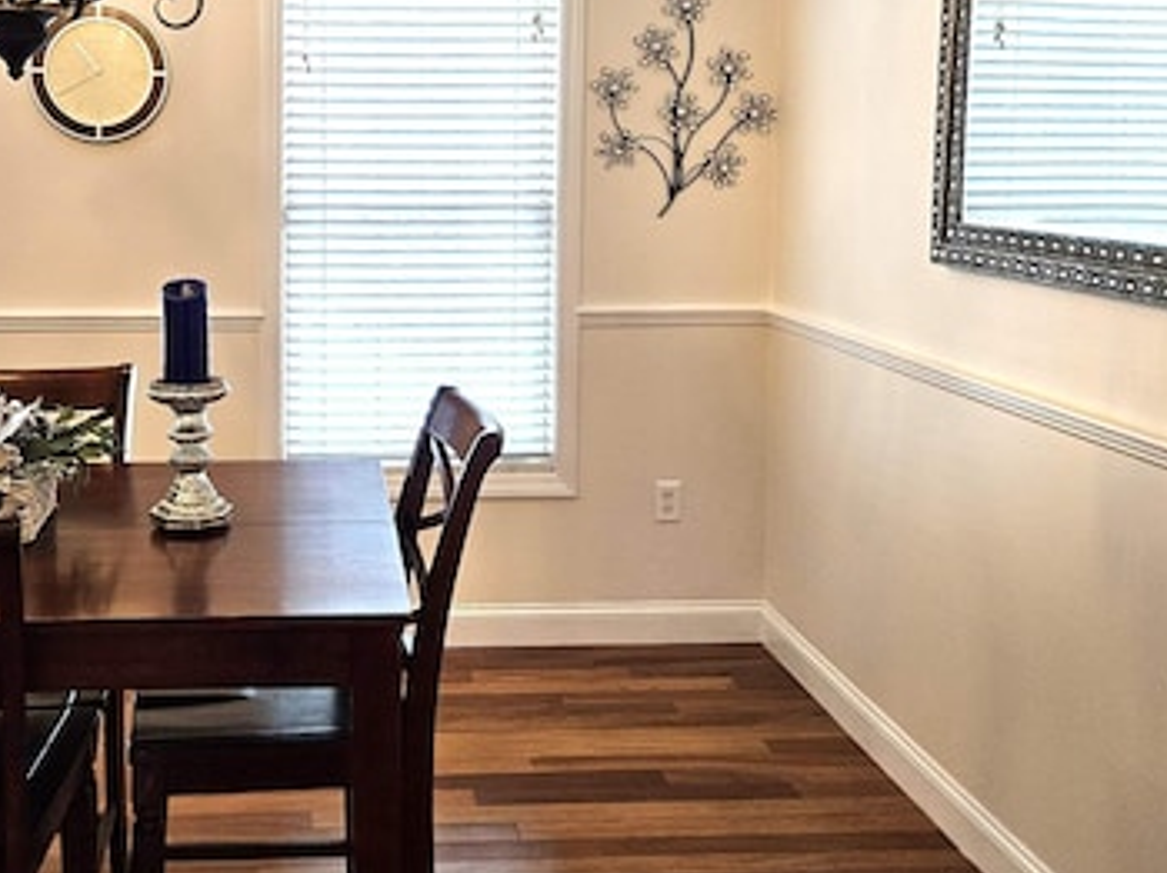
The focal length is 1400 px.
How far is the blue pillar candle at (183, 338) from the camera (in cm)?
228.1
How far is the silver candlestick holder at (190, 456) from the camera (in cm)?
232.8
